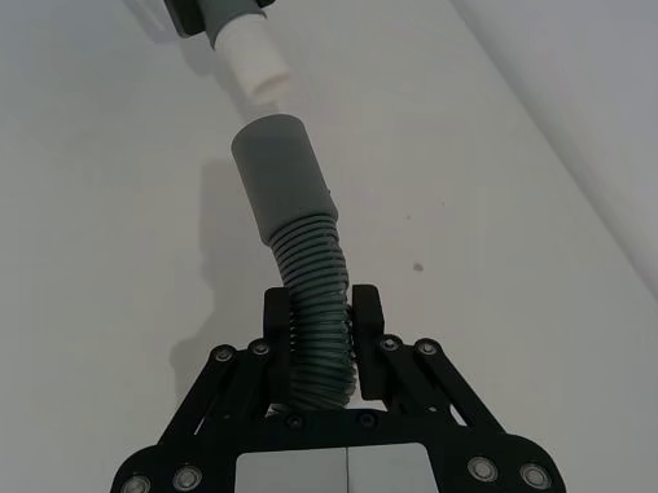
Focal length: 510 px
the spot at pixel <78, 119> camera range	20.7 centimetres
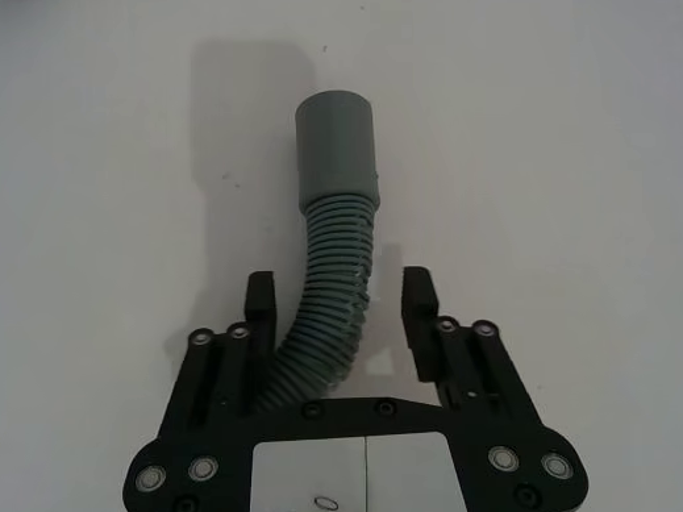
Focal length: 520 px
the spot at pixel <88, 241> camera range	15.8 centimetres
